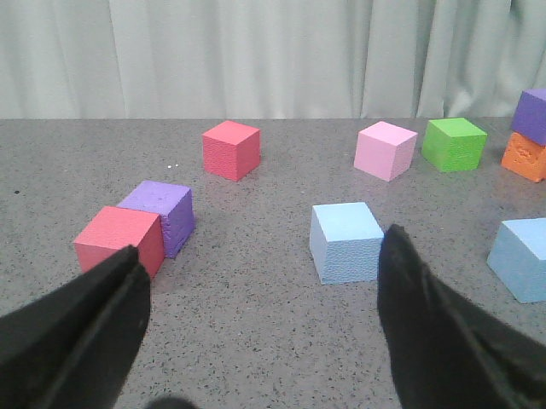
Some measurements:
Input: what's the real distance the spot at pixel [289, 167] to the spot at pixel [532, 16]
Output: roughly 51.0cm
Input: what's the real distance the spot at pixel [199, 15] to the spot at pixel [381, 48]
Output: roughly 31.5cm
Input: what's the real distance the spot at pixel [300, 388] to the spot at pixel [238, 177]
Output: roughly 32.4cm
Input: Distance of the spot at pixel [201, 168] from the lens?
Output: roughly 63.6cm
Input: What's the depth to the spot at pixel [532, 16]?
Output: roughly 73.1cm
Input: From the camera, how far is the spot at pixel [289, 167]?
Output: roughly 64.2cm
